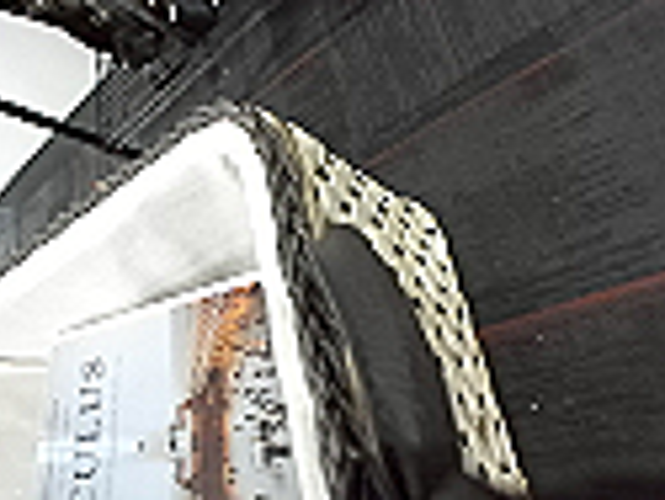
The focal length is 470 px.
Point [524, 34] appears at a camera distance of 669 mm.
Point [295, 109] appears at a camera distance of 924 mm.
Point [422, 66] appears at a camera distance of 762 mm.
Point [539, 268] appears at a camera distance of 600 mm.
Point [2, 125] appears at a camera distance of 1444 mm.
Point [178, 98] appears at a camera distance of 1197 mm.
